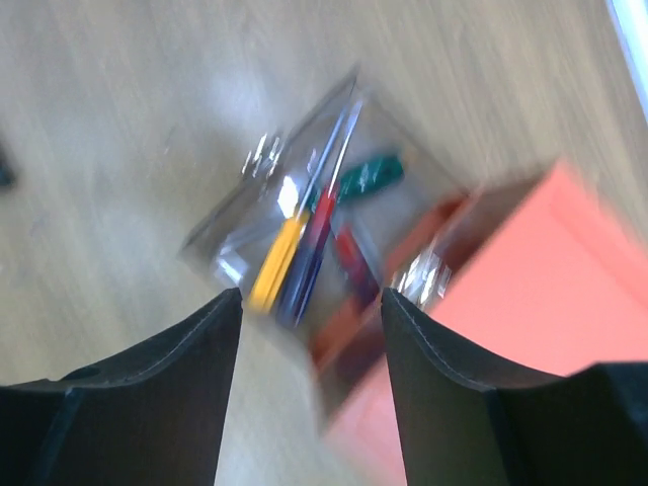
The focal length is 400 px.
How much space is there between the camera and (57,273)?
11.67 inches

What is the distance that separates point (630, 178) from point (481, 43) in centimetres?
17.7

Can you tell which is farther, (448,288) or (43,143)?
(43,143)

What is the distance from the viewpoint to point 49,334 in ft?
0.970

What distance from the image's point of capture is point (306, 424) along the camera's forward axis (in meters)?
0.316

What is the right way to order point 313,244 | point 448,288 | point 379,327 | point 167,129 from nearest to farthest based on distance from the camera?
point 448,288 < point 379,327 < point 313,244 < point 167,129

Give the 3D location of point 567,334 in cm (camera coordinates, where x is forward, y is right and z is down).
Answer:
(18.3, 11.2, 4.2)

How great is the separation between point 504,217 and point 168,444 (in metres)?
0.175

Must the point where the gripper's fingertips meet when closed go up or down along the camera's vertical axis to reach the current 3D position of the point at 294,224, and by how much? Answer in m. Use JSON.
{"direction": "up", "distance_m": 0.034}

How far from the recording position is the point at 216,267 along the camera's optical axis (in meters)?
0.309

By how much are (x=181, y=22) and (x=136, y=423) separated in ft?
1.065

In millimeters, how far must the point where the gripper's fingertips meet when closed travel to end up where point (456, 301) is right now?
70

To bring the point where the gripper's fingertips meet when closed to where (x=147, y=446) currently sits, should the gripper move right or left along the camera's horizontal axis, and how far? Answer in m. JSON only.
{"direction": "left", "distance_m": 0.026}

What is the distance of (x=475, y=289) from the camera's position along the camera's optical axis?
7.01 inches

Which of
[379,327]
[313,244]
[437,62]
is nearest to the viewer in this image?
[379,327]

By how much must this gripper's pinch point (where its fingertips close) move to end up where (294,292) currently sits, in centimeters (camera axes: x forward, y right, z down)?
(13.6, -1.7, 1.4)

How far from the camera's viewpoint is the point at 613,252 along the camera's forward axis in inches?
7.20

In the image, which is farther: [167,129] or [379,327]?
[167,129]

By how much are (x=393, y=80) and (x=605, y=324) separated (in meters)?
0.234

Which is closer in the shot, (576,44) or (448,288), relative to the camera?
(448,288)

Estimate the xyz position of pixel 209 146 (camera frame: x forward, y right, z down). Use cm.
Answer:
(30.8, -9.1, -7.7)

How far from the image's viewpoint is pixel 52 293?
29.6cm

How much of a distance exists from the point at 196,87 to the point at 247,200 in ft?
0.316

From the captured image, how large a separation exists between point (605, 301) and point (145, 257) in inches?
11.63

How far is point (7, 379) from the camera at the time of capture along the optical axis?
29.3 centimetres

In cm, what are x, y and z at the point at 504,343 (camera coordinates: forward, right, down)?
(18.0, 8.1, 4.5)

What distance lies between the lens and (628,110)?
346mm
